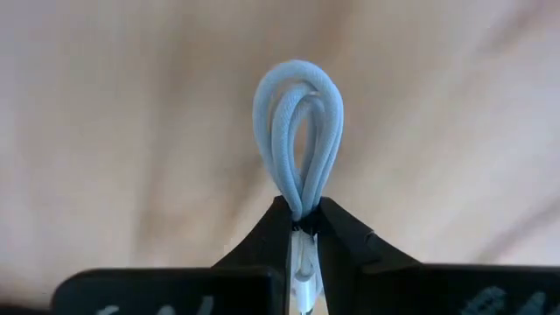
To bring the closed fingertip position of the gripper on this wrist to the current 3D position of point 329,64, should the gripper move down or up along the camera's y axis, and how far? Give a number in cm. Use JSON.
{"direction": "up", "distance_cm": 4.8}

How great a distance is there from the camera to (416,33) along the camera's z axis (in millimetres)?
82

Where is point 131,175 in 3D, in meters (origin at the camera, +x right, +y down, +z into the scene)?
(-0.056, 0.006, 0.108)

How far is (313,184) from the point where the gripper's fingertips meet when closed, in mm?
31

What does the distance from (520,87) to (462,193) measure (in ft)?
0.16

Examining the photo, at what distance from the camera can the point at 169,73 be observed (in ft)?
0.28

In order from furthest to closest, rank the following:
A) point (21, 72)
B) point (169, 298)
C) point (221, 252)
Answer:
point (221, 252) → point (21, 72) → point (169, 298)

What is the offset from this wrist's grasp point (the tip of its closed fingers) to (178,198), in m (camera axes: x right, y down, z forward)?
(-0.052, -0.003, 0.007)

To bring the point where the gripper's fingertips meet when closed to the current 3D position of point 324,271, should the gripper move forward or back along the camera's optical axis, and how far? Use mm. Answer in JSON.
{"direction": "back", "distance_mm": 21}

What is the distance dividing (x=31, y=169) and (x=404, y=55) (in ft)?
0.45

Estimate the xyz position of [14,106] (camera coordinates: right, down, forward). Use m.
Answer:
(-0.084, -0.017, 0.090)

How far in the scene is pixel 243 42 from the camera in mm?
82

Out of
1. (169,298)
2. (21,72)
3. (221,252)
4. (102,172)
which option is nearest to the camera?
(169,298)

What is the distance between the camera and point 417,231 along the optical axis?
0.14m

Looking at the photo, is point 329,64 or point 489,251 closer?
point 329,64

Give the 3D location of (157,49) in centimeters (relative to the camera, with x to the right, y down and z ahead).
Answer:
(-3.5, -3.2, 8.2)

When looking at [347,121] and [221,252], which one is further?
[221,252]

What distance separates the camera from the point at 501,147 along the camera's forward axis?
0.11 meters

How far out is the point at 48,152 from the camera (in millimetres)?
100

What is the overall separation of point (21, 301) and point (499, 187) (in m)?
0.25

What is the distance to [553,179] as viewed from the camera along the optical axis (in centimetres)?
12.0

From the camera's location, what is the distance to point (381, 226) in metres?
0.13

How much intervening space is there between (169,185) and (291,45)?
0.07 metres

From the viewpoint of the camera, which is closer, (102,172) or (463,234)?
(102,172)

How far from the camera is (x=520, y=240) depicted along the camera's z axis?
14.4 cm
